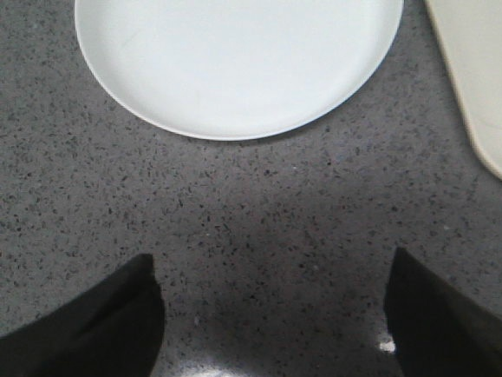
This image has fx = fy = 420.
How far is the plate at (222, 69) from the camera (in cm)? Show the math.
Actual size ≈ 15.3 cm
Opposite edges: (91, 70), (374, 70)
Apparent size = 374 − 91 = 283 px
Distance from the camera = focal length × actual size / apparent size = 420 × 15.3 / 283 = 22.7 cm
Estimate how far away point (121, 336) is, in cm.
8.5
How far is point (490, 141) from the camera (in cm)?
21.8
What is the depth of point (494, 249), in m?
0.207
